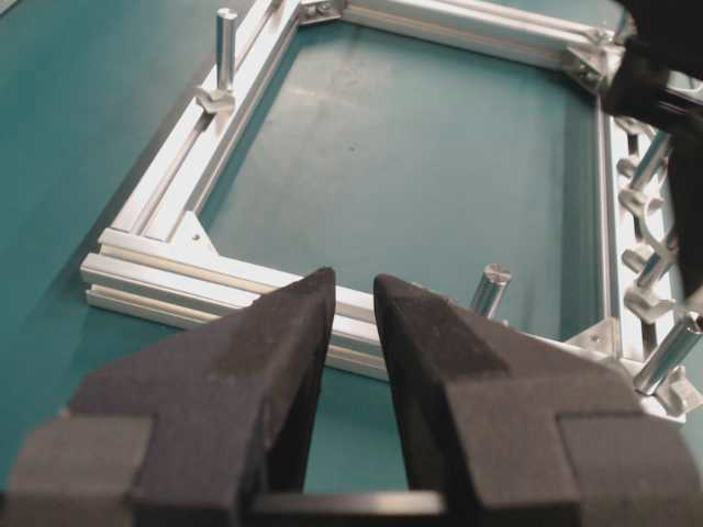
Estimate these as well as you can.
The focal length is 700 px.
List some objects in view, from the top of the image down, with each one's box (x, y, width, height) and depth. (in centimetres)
- aluminum profile frame: [81, 0, 592, 379], 36.2 cm
- silver metal rod: [216, 8, 21, 84], 41.4 cm
- silver metal clip: [196, 8, 41, 106], 44.2 cm
- silver metal rod: [629, 132, 42, 59], 41.3 cm
- silver metal clip: [618, 132, 53, 86], 43.4 cm
- silver metal rod: [471, 264, 41, 54], 30.8 cm
- silver metal rod: [634, 312, 69, 83], 29.9 cm

